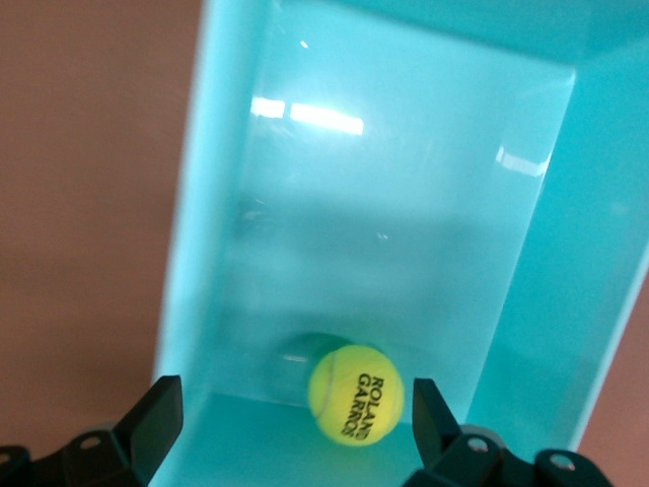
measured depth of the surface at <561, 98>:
27.9 cm.
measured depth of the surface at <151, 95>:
26.3 cm.
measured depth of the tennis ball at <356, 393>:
27.1 cm.
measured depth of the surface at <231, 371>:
31.1 cm.
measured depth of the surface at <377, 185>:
28.6 cm.
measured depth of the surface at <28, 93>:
25.8 cm.
